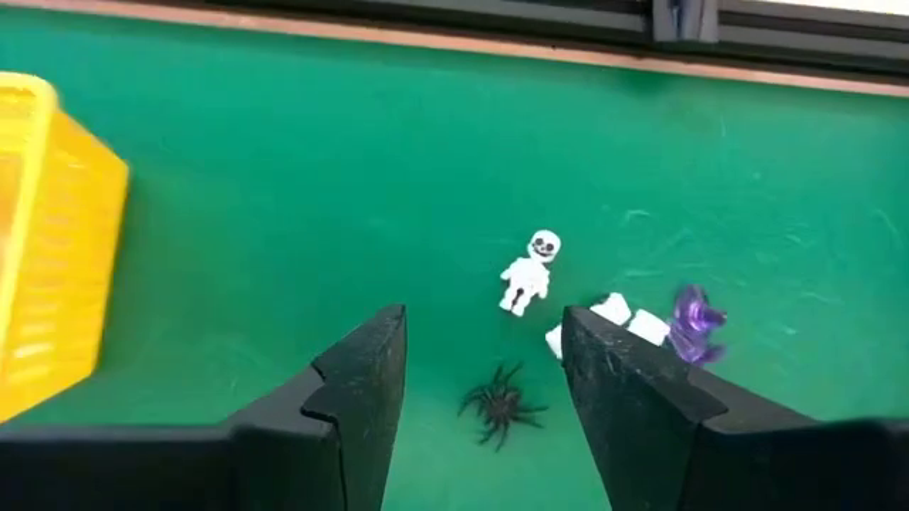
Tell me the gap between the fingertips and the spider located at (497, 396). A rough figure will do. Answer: 3 inches, roughly.
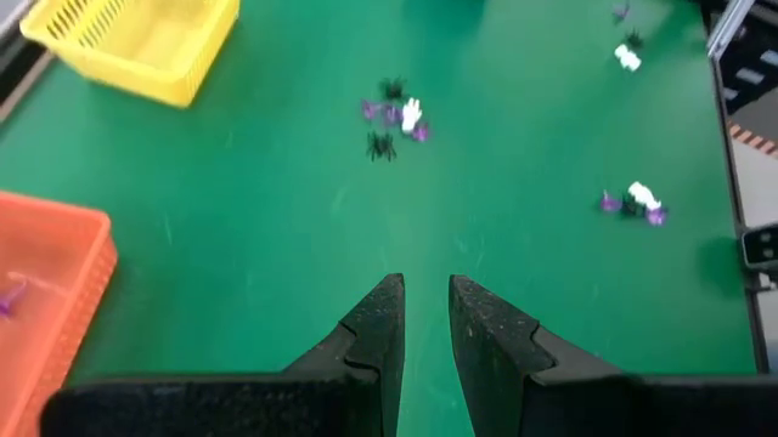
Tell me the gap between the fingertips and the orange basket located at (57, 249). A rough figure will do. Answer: 12 inches, roughly.
